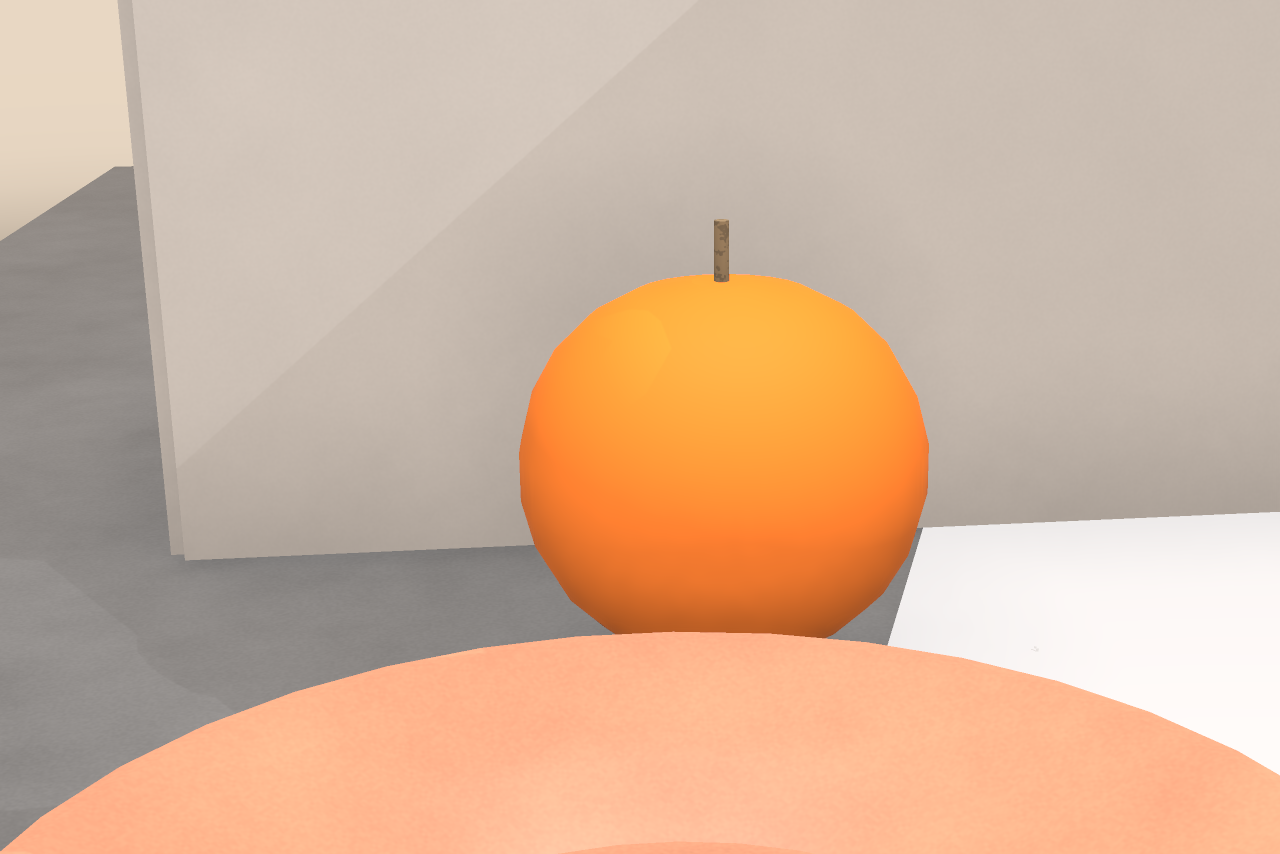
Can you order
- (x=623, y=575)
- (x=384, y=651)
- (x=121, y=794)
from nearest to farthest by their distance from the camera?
1. (x=121, y=794)
2. (x=623, y=575)
3. (x=384, y=651)

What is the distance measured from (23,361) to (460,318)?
0.22 metres

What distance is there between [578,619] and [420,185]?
3.43 inches

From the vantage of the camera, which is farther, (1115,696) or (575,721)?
(1115,696)

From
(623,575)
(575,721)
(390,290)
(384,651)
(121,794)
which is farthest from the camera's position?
(390,290)

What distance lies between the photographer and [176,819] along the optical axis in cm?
23.7

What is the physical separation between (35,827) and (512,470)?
156 mm

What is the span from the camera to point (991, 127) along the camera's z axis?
358 millimetres

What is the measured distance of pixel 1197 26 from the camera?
0.36 m

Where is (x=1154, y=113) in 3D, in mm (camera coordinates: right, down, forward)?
(99, -61, 360)

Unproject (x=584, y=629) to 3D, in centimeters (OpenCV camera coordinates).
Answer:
(-1.0, 3.7, 33.8)

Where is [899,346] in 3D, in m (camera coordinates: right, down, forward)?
(0.051, -0.016, 0.369)

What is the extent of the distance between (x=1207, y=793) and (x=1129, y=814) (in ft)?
0.03

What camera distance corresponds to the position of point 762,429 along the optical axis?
28.5cm

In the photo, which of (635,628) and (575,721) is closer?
(575,721)

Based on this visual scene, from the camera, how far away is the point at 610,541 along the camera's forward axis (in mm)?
292

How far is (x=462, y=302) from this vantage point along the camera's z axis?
0.36m

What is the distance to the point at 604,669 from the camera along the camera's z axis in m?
0.28

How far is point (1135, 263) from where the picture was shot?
0.37 metres

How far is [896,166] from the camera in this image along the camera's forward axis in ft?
1.18

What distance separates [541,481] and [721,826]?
0.07 metres

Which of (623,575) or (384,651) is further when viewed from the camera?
(384,651)

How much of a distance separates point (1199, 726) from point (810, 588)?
64 mm
